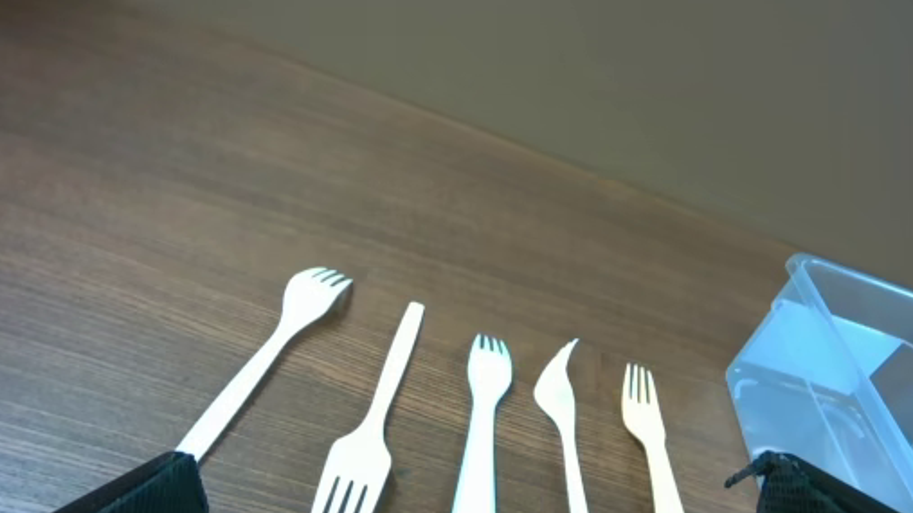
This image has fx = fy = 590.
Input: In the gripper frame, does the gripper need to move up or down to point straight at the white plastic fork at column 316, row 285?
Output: Down
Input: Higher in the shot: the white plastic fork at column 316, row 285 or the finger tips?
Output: The white plastic fork at column 316, row 285
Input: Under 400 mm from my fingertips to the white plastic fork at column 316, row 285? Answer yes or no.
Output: Yes
